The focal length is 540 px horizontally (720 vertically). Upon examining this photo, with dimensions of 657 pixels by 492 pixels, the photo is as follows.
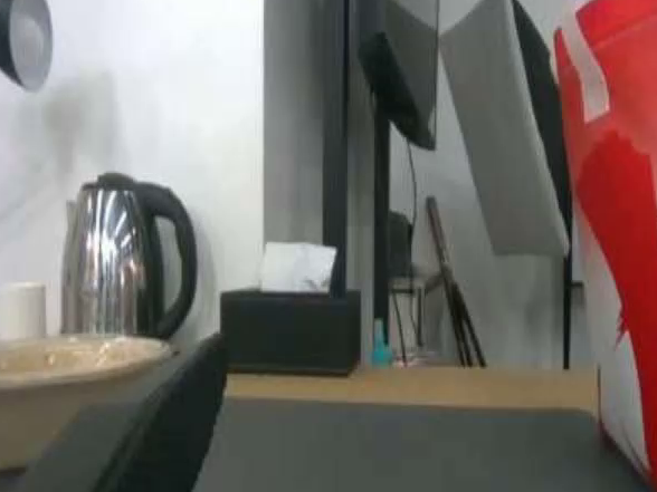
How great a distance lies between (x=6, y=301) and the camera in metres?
0.87

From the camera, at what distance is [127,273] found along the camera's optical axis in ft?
2.95

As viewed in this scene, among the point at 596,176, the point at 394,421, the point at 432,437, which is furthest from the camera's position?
the point at 394,421

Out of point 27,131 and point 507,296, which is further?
point 507,296

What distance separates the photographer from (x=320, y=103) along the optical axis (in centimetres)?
119.8

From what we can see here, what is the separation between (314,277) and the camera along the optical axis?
0.88m

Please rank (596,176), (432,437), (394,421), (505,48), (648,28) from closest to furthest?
(648,28), (596,176), (432,437), (394,421), (505,48)

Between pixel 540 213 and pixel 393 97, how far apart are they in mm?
942

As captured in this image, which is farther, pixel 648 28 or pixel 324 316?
pixel 324 316

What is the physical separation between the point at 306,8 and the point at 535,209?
41.03 inches

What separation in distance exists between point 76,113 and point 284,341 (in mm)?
530

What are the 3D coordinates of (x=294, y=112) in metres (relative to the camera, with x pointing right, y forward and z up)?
(-0.057, 1.081, 0.190)

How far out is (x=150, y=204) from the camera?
93.5 centimetres

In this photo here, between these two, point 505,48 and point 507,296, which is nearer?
point 505,48

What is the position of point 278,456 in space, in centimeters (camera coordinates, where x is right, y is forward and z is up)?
(-4.2, 49.6, -14.4)

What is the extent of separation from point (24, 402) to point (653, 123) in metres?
0.47

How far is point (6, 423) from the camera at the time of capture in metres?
0.45

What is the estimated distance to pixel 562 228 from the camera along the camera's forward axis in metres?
1.77

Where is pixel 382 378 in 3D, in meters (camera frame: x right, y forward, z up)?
(0.086, 0.819, -0.152)

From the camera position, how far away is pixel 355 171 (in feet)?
3.96

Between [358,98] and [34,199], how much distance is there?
0.65 m

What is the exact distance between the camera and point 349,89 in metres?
1.09

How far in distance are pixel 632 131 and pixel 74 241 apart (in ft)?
2.68
